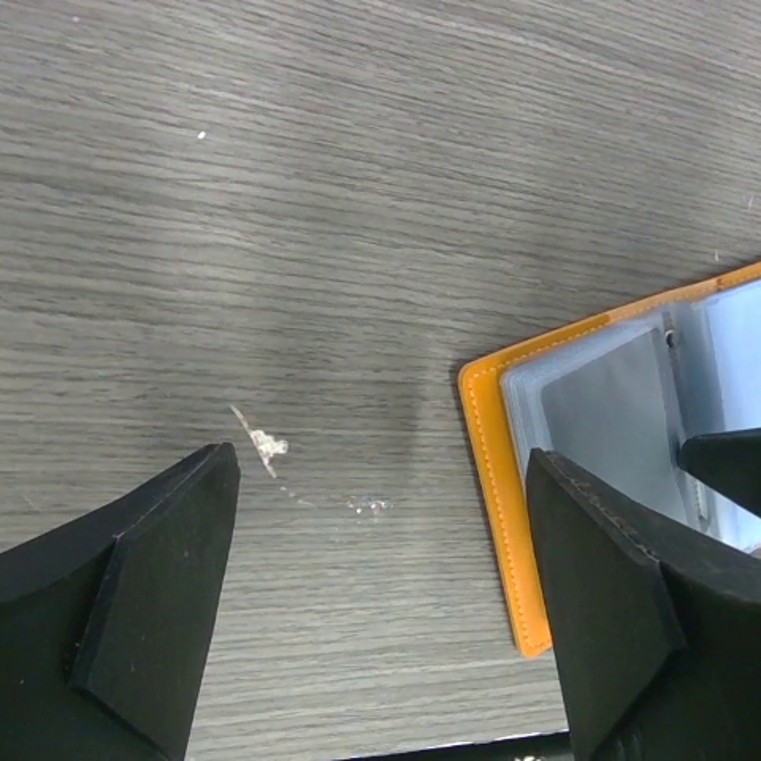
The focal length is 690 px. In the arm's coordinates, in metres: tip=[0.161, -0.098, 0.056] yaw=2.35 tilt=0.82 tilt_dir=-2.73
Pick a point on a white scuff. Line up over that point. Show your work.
White scuff: at (271, 447)
Spot straight below the gripper: (317, 426)
Offset right in the picture ≈ -0.013 m
Offset up in the picture ≈ -0.004 m
Picture right, in the arm's axes = (cos(yaw), sin(yaw)) = (cos(2.35), sin(2.35)) = (-0.703, 0.711)
Picture up, in the arm's axes = (-sin(yaw), cos(yaw)) = (-0.711, -0.703)
Move = offset right × picture right + offset up × picture up = -0.013 × (-0.703, 0.711) + (-0.004) × (-0.711, -0.703) = (0.012, -0.006) m
Target = tip + move = (0.161, -0.098) + (0.012, -0.006) = (0.173, -0.104) m
Distance to move = √(0.012² + (-0.006)²) = 0.013 m
Lined up before moving (within 0.02 m)? 0.013 < 0.02, so yes
